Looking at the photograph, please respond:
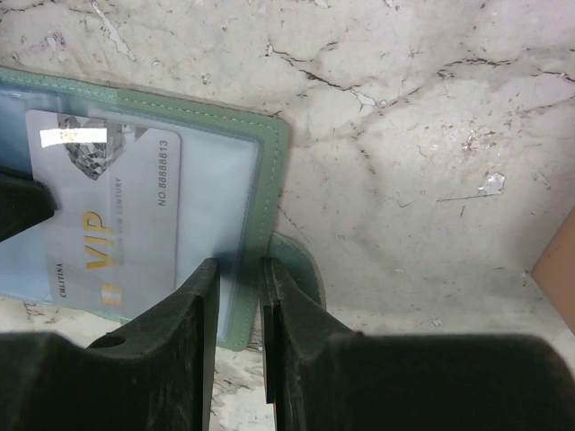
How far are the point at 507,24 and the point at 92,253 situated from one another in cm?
16.1

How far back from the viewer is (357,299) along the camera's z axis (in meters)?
0.155

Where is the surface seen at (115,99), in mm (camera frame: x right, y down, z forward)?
(-58, -39, 127)

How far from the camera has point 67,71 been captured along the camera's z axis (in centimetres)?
12.7

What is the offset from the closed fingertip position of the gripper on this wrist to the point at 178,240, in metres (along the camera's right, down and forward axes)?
(-0.025, -0.010, 0.001)

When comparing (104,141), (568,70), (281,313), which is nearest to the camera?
(281,313)

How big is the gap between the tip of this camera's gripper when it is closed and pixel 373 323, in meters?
0.059

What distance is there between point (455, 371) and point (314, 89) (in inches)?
4.03

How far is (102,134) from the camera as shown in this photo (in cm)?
13.1

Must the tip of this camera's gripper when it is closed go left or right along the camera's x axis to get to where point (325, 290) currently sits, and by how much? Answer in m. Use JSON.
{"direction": "right", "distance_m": 0.033}

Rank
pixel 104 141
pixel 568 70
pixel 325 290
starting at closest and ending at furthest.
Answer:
pixel 568 70, pixel 104 141, pixel 325 290

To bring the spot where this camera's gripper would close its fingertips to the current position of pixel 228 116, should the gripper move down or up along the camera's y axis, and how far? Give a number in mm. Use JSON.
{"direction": "up", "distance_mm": 52}

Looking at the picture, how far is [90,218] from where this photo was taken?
0.479ft

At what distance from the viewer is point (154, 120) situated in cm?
12.9

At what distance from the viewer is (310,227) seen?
5.62 inches

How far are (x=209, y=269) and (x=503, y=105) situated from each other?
101mm

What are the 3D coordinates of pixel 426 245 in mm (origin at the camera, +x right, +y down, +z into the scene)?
(49, 11, 141)

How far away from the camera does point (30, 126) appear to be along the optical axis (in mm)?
131

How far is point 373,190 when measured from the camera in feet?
0.439

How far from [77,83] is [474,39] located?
0.406 feet

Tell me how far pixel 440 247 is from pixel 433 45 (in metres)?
0.067

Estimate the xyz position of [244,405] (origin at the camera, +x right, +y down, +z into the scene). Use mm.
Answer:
(-22, 95, 193)

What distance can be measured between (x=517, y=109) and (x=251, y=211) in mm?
88

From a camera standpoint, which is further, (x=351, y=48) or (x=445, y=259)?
(x=445, y=259)

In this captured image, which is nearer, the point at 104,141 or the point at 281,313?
the point at 281,313

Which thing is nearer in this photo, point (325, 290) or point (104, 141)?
point (104, 141)

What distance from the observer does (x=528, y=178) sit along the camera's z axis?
0.413ft
